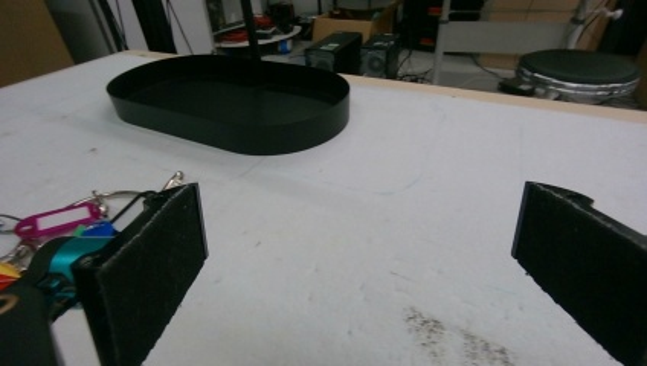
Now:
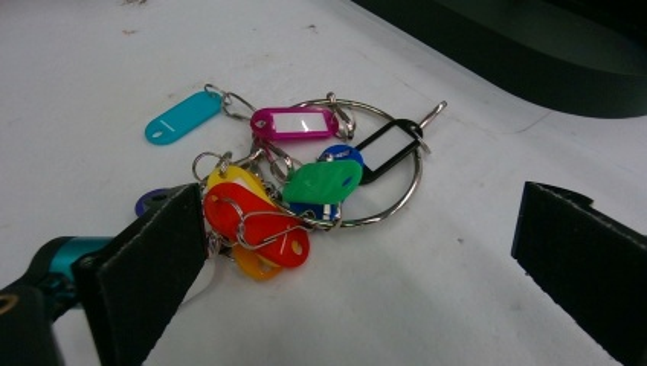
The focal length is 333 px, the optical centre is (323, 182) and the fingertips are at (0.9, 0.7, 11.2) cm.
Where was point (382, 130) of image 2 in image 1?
[131, 203]
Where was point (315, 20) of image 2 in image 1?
[96, 144]
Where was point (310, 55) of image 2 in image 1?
[88, 170]
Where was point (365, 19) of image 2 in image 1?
[139, 133]
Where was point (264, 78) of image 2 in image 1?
[42, 197]
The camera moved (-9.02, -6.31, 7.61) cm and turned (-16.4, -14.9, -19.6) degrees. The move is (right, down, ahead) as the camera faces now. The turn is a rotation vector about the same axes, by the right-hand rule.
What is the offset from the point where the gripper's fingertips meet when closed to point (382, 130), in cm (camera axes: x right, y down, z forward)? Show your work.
Match in image 1: (131, 203)
Lens distortion: small
Without the rotation = (131, 203) rotated by (16.4, 14.9, 19.6) degrees = (246, 62)
Shift in x = 246 - 382 = -136 px
Pixels from centre = 246 - 323 = -77 px
Depth = (focal length * move right - pixels from centre * move ahead) / shift = (333 * (-9.02) - (-77) * 7.61) / (-136) = (-3003.66 - (-585.97)) / (-136) = -2417.69 / (-136) = 17.8 cm
Right of the camera = (x - centre x) * depth / focal length = (382 - 323) * 17.8 / 333 = 3.2 cm
Down from the camera = (y - centre y) * depth / focal length = (130 - 182) * 17.8 / 333 = -2.8 cm
Offset = (right, down, depth) - fingertips = (3.2, -2.8, 17.8) - (0.9, 0.7, 11.2) = (2.3, -3.5, 6.6) cm
If I closed now, would that point be between the fingertips? no
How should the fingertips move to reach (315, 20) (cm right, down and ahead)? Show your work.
Match in image 1: (96, 144)
Lens distortion: small
Without the rotation = (96, 144) rotated by (16.4, 14.9, 19.6) degrees = (229, -6)
Shift in x = 229 - 315 = -86 px
Pixels from centre = 229 - 323 = -94 px
Depth = (focal length * move right - pixels from centre * move ahead) / shift = (333 * (-9.02) - (-94) * 7.61) / (-86) = (-3003.66 - (-715.34)) / (-86) = -2288.32 / (-86) = 26.6 cm
Right of the camera = (x - centre x) * depth / focal length = (315 - 323) * 26.6 / 333 = -0.6 cm
Down from the camera = (y - centre y) * depth / focal length = (20 - 182) * 26.6 / 333 = -12.9 cm
Offset = (right, down, depth) - fingertips = (-0.6, -12.9, 26.6) - (0.9, 0.7, 11.2) = (-1.5, -13.6, 15.4) cm
If I closed now, would that point be between the fingertips? no
